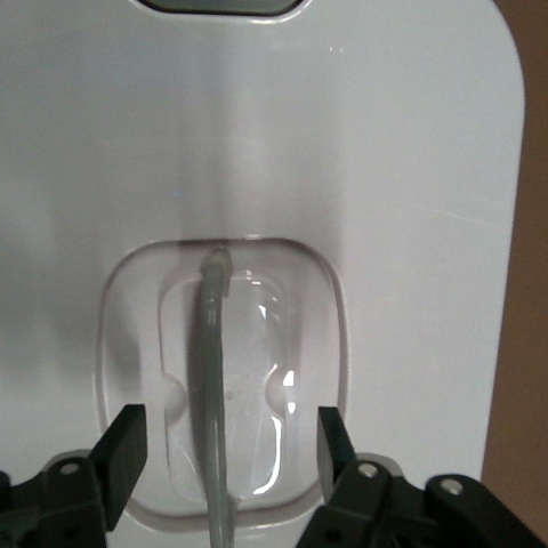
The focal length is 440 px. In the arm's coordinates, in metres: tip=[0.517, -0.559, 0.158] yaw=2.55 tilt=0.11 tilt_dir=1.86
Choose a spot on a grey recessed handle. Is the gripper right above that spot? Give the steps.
Grey recessed handle: at (212, 387)
Where the gripper would land: (229, 406)
Error right in the picture ≈ -0.007 m
Error up in the picture ≈ 0.011 m
Picture right, in the arm's axes = (cos(yaw), sin(yaw)) = (cos(2.55), sin(2.55)) = (-0.830, 0.558)
Picture up, in the arm's axes = (-sin(yaw), cos(yaw)) = (-0.558, -0.830)
Move = error right · picture right + error up · picture up = -0.007 · (-0.830, 0.558) + 0.011 · (-0.558, -0.830) = (0.000, -0.013) m
New position = tip + move = (0.517, -0.559) + (0.000, -0.013) = (0.517, -0.572) m
Length of the move = √(0.000² + (-0.013)²) = 0.013 m
Lined up (within 0.02 m)? 0.013 < 0.02, so yes
